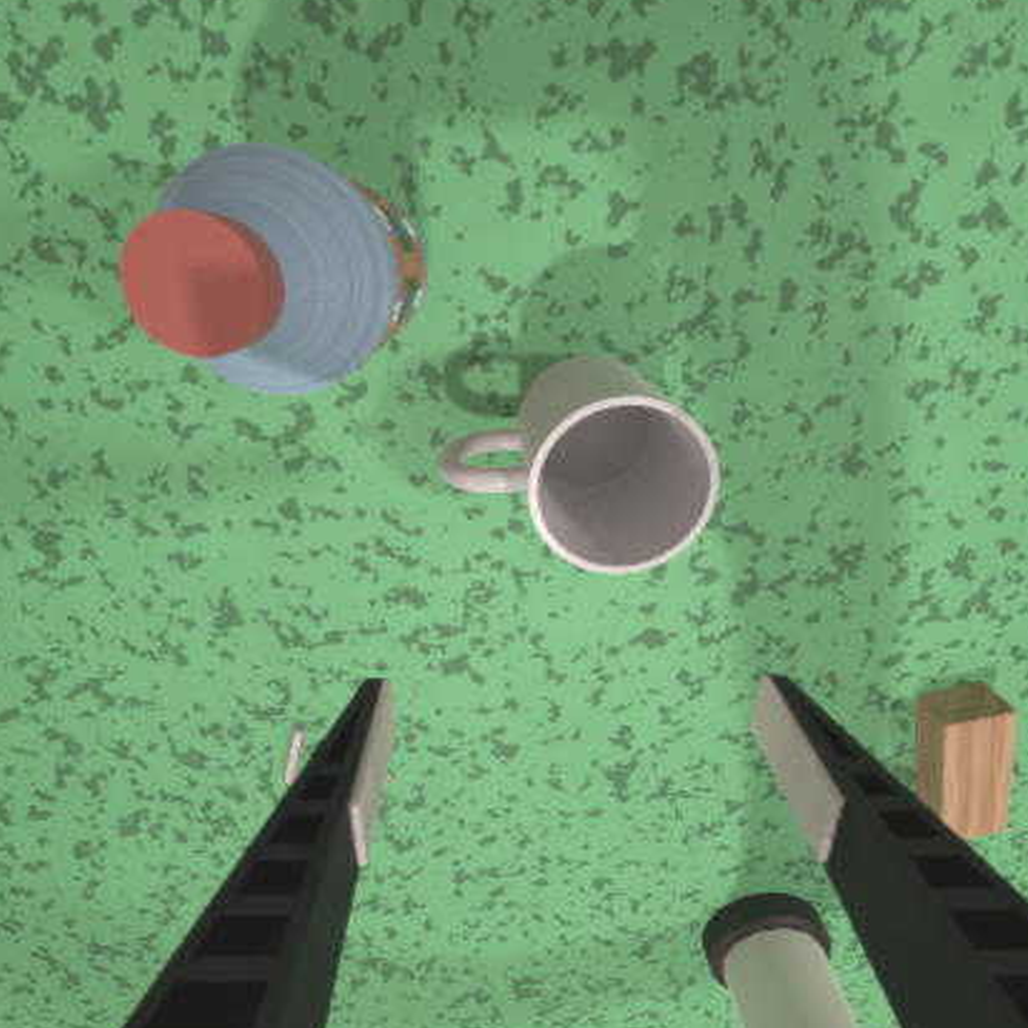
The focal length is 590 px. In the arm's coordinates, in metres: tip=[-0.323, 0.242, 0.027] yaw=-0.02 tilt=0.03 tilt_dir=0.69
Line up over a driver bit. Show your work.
Driver bit: pixel (293, 751)
Spot straight below the gripper: (542, 530)
Gap right in the image ≈ -0.143 m
Gap up in the image ≈ -0.188 m
Image right, in the arm's axes = (cos(yaw), sin(yaw)) = (cos(-0.02), sin(-0.02)) = (1.000, -0.020)
Image up, in the arm's axes = (-sin(yaw), cos(yaw)) = (0.020, 1.000)
Move = gap right · image right + gap up · image up = -0.143 · (1.000, -0.020) + (-0.188) · (0.020, 1.000) = (-0.147, -0.185) m
New position = tip + move = (-0.323, 0.242) + (-0.147, -0.185) = (-0.470, 0.057) m
Length of the move = √((-0.147)² + (-0.185)²) = 0.236 m
Lined up before moving (within 0.02 m)? 0.236 ≥ 0.02, so no
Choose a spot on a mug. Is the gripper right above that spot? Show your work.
Mug: pixel (599, 466)
Spot straight below the gripper: (542, 530)
Gap right in the image ≈ 0.036 m
Gap up in the image ≈ -0.006 m (measured in the arm's xy plane; from this camera angle, the point appears above the landing spot)
Image right, in the arm's axes = (cos(yaw), sin(yaw)) = (cos(-0.02), sin(-0.02)) = (1.000, -0.020)
Image up, in the arm's axes = (-sin(yaw), cos(yaw)) = (0.020, 1.000)
Move = gap right · image right + gap up · image up = 0.036 · (1.000, -0.020) + (-0.006) · (0.020, 1.000) = (0.036, -0.007) m
New position = tip + move = (-0.323, 0.242) + (0.036, -0.007) = (-0.287, 0.235) m
Length of the move = √(0.036² + (-0.007)²) = 0.037 m
Lined up (within 0.02 m)? 0.037 ≥ 0.02, so no
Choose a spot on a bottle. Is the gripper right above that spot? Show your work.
Bottle: pixel (238, 281)
Spot straight below the gripper: (542, 530)
Gap right in the image ≈ -0.071 m
Gap up in the image ≈ 0.092 m
Image right, in the arm's axes = (cos(yaw), sin(yaw)) = (cos(-0.02), sin(-0.02)) = (1.000, -0.020)
Image up, in the arm's axes = (-sin(yaw), cos(yaw)) = (0.020, 1.000)
Move = gap right · image right + gap up · image up = -0.071 · (1.000, -0.020) + 0.092 · (0.020, 1.000) = (-0.069, 0.093) m
New position = tip + move = (-0.323, 0.242) + (-0.069, 0.093) = (-0.392, 0.335) m
Length of the move = √((-0.069)² + 0.093²) = 0.116 m
Lined up (within 0.02 m)? 0.116 ≥ 0.02, so no
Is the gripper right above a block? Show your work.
Block: pixel (966, 756)
Spot straight below the gripper: (542, 530)
Gap right in the image ≈ 0.262 m
Gap up in the image ≈ -0.185 m
Image right, in the arm's axes = (cos(yaw), sin(yaw)) = (cos(-0.02), sin(-0.02)) = (1.000, -0.020)
Image up, in the arm's axes = (-sin(yaw), cos(yaw)) = (0.020, 1.000)
Move = gap right · image right + gap up · image up = 0.262 · (1.000, -0.020) + (-0.185) · (0.020, 1.000) = (0.258, -0.190) m
New position = tip + move = (-0.323, 0.242) + (0.258, -0.190) = (-0.065, 0.052) m
Length of the move = √(0.258² + (-0.190)²) = 0.320 m
Lined up (within 0.02 m)? 0.320 ≥ 0.02, so no
